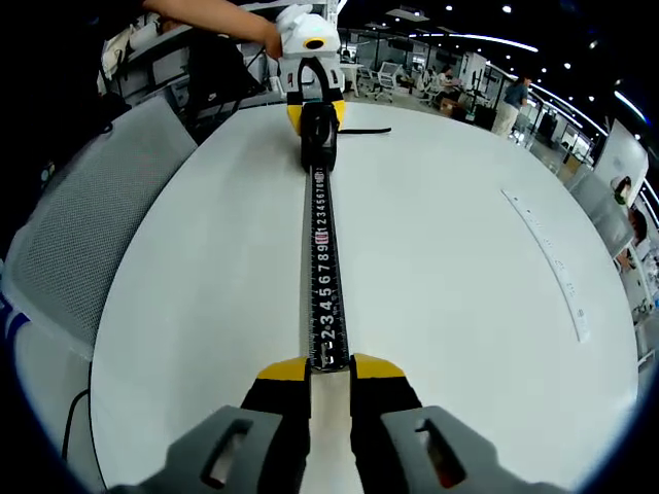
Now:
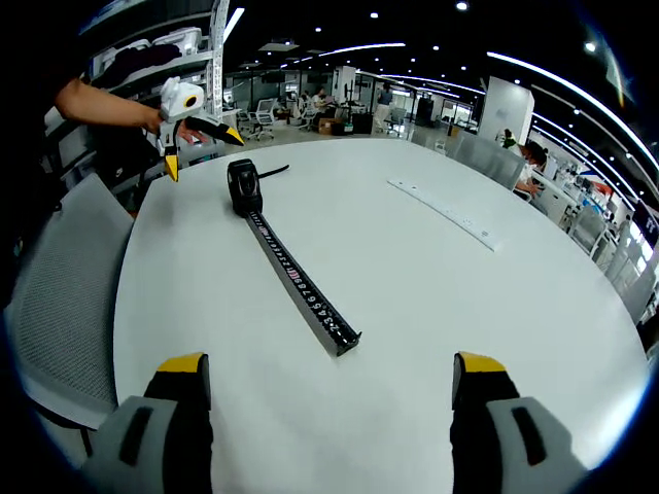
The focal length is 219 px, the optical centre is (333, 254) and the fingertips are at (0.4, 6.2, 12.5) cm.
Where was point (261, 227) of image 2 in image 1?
[318, 185]
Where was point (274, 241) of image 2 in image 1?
[325, 200]
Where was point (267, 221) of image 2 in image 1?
[330, 181]
